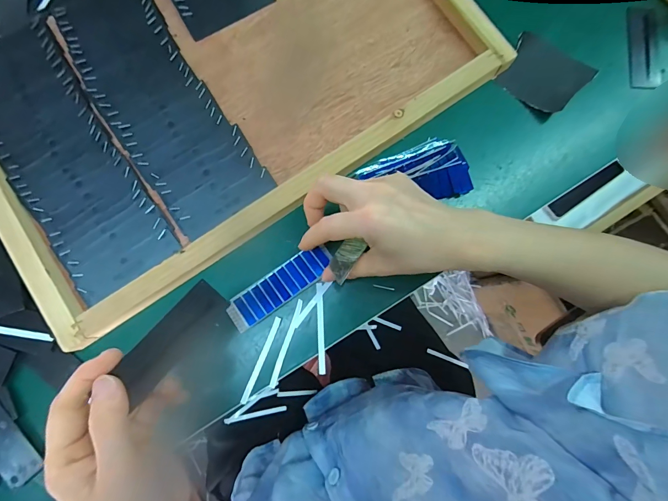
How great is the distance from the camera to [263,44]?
1.174 feet

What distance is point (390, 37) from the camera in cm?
36.1

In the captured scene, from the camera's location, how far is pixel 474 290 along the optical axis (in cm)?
103.6

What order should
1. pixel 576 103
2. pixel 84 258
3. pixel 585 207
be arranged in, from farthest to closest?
pixel 585 207 > pixel 576 103 > pixel 84 258

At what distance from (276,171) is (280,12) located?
17.1 cm

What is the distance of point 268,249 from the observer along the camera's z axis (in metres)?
0.326

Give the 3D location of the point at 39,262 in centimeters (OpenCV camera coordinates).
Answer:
(-25.0, 1.0, 30.2)

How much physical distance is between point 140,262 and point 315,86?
0.757 feet

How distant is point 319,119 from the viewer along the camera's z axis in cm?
34.0

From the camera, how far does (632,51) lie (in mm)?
369

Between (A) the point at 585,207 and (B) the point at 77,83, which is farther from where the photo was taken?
(A) the point at 585,207

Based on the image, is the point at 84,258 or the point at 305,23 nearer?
the point at 84,258

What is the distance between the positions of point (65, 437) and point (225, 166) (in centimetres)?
22.9

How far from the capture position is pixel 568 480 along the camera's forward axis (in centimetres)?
16.7

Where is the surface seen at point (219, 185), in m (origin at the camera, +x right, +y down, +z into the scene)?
(-0.105, -0.059, 0.326)

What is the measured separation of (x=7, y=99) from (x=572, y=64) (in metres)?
0.545

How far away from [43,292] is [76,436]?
5.80 inches

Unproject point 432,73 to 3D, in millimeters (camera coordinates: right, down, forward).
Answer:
(98, -176, 356)

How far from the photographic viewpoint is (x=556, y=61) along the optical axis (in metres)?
0.353

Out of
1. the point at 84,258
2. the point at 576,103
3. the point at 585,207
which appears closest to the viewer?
the point at 84,258

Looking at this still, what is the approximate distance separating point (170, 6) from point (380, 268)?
342 millimetres

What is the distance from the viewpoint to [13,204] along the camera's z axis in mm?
311
